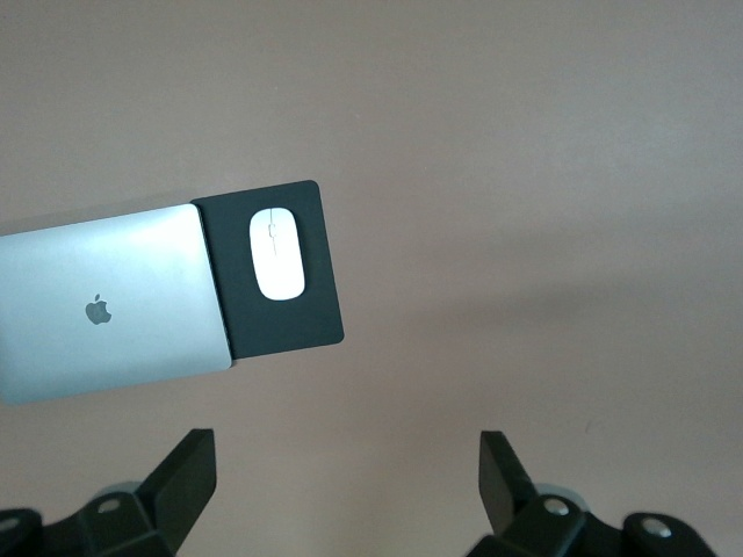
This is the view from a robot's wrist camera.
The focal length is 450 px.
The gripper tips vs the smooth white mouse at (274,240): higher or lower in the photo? Lower.
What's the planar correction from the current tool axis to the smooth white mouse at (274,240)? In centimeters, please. 11.4 cm left; 8.0 cm up.
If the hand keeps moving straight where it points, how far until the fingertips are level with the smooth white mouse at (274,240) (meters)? Roughly 0.397 m.
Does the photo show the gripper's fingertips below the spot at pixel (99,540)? No.
